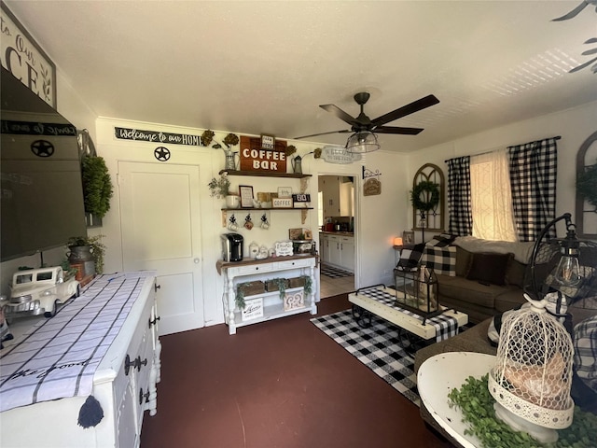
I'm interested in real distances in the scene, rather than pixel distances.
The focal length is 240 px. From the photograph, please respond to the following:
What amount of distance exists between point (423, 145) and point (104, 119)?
4304 millimetres

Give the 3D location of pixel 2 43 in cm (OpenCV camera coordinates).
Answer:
(-139, -85, 114)

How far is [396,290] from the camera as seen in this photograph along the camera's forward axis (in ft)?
8.28

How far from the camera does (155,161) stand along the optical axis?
8.98ft

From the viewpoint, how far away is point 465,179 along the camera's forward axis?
3547 mm

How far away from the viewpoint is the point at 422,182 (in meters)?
4.14

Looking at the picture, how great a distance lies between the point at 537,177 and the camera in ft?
9.48

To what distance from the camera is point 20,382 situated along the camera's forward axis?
2.05 feet

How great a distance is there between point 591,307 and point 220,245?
3563mm

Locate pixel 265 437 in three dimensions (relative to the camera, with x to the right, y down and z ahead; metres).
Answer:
(-0.21, 1.35, 1.54)

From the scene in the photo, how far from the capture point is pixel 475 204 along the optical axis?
3.49 metres

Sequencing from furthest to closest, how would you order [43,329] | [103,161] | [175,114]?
[175,114] → [103,161] → [43,329]

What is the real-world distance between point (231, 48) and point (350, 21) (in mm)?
720

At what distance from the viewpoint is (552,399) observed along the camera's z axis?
689mm

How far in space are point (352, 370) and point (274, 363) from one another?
2.31ft

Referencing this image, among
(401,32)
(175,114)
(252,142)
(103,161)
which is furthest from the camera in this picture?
(252,142)

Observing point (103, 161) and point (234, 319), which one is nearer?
point (103, 161)

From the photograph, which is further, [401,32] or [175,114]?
[175,114]

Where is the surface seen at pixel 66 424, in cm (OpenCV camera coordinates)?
(-65, 56, 68)

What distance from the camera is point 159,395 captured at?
6.18ft

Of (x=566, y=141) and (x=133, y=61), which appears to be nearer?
(x=133, y=61)

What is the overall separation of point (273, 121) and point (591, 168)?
3307 mm

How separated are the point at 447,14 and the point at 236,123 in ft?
6.88
